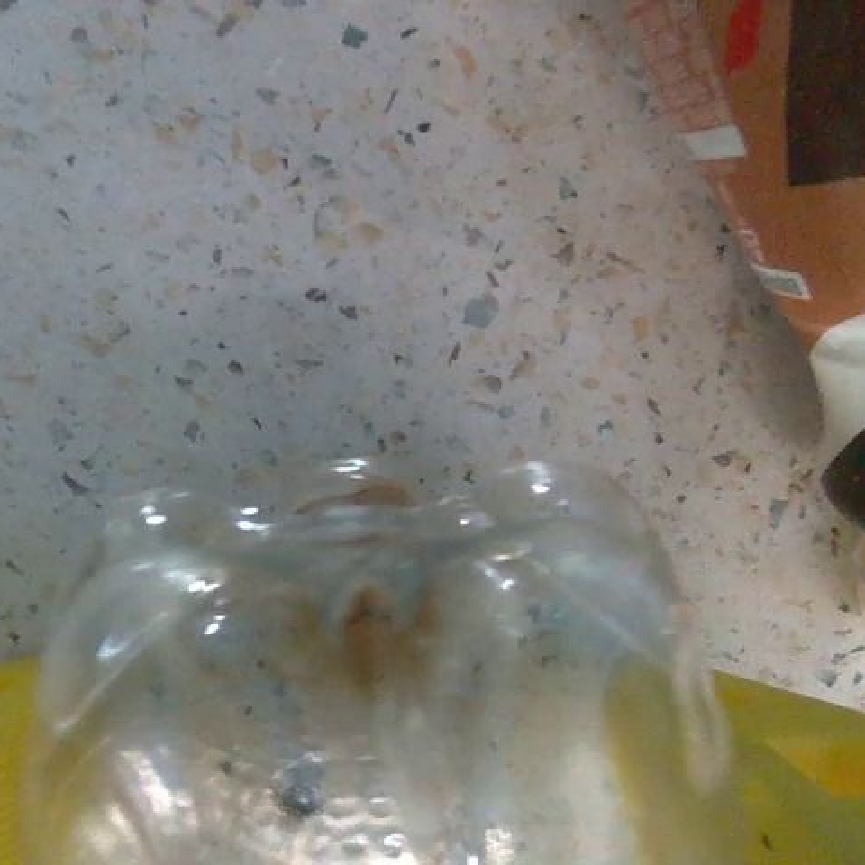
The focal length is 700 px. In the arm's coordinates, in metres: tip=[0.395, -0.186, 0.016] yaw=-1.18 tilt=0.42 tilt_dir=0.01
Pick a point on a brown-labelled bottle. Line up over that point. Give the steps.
Brown-labelled bottle: pixel (810, 163)
Where the gripper would land: (350, 689)
Error right in the picture ≈ 0.039 m
Error up in the picture ≈ 0.062 m
Picture right, in the arm's axes = (cos(yaw), sin(yaw)) = (cos(-1.18), sin(-1.18)) = (0.381, -0.925)
Picture up, in the arm's axes = (-sin(yaw), cos(yaw)) = (0.925, 0.381)
Move = error right × picture right + error up × picture up = 0.039 × (0.381, -0.925) + 0.062 × (0.925, 0.381) = (0.072, -0.012) m
New position = tip + move = (0.395, -0.186) + (0.072, -0.012) = (0.467, -0.198) m
Distance to move = √(0.072² + (-0.012)²) = 0.073 m
Lined up to begin with (within 0.02 m)? 0.073 ≥ 0.02, so no
